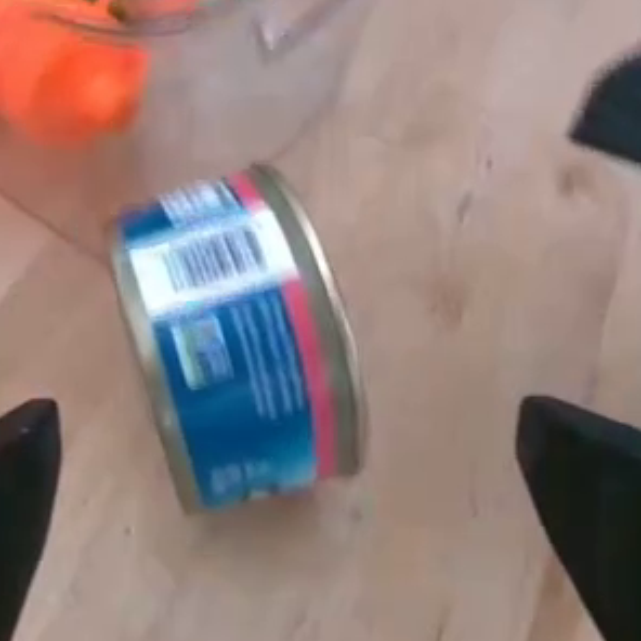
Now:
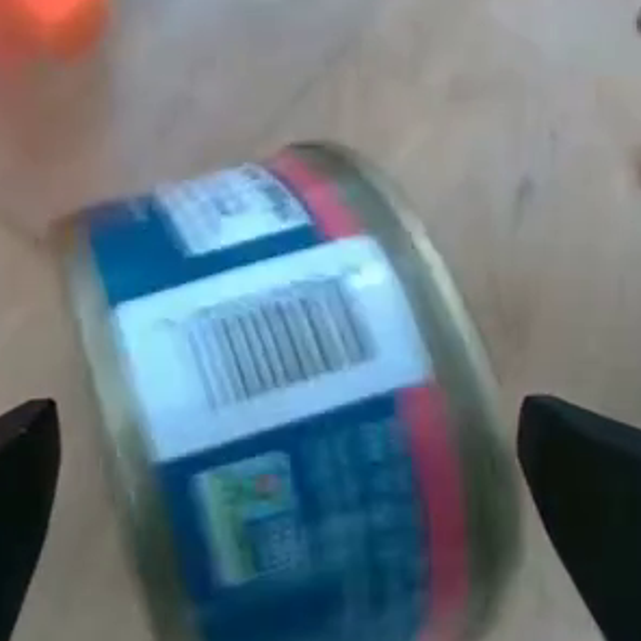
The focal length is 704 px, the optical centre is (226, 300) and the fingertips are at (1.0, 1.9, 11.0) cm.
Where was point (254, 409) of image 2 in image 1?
[198, 291]
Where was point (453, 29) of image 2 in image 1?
[408, 95]
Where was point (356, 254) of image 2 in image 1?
[260, 219]
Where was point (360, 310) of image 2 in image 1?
[257, 242]
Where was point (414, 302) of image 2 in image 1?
[290, 241]
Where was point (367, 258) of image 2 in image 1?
[266, 221]
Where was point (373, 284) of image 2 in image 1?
[267, 232]
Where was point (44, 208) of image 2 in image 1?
[99, 227]
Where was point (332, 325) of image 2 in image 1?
[241, 249]
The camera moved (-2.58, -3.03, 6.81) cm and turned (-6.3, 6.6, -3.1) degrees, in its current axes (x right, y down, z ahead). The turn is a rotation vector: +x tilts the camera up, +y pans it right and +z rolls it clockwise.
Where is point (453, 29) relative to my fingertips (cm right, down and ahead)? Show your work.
Match in image 1: (408, 95)
Lens distortion: small
With the camera's turn undone = (408, 95) rotated by (6.3, -6.6, 3.1) degrees = (342, 22)
Parallax in x = 342 - 453 = -111 px
Pixels from centre = 342 - 226 = 116 px
Depth = (focal length · move right - pixels from centre · move ahead) / parallax = (704 · (-2.58) - 116 · 6.81) / (-111) = (-1816.32 - 789.96) / (-111) = -2606.28 / (-111) = 23.5 cm
Right of the camera = (x - centre x) · depth / focal length = (453 - 226) · 23.5 / 704 = 7.6 cm
Down from the camera = (y - centre y) · depth / focal length = (29 - 300) · 23.5 / 704 = -9.0 cm
Offset = (right, down, depth) - fingertips = (7.6, -9.0, 23.5) - (1.0, 1.9, 11.0) = (6.6, -10.9, 12.5) cm
Would closing now pinch that exact spot? no
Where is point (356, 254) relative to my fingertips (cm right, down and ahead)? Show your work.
Match in image 1: (260, 219)
Lens distortion: small
With the camera's turn undone = (260, 219) rotated by (6.3, -6.6, 3.1) degrees = (185, 139)
Parallax in x = 185 - 356 = -171 px
Pixels from centre = 185 - 226 = -41 px
Depth = (focal length · move right - pixels from centre · move ahead) / parallax = (704 · (-2.58) - (-41) · 6.81) / (-171) = (-1816.32 - (-279.21)) / (-171) = -1537.11 / (-171) = 9.0 cm
Right of the camera = (x - centre x) · depth / focal length = (356 - 226) · 9.0 / 704 = 1.7 cm
Down from the camera = (y - centre y) · depth / focal length = (254 - 300) · 9.0 / 704 = -0.6 cm
Offset = (right, down, depth) - fingertips = (1.7, -0.6, 9.0) - (1.0, 1.9, 11.0) = (0.7, -2.5, -2.0) cm
Would closing now pinch that exact spot? no
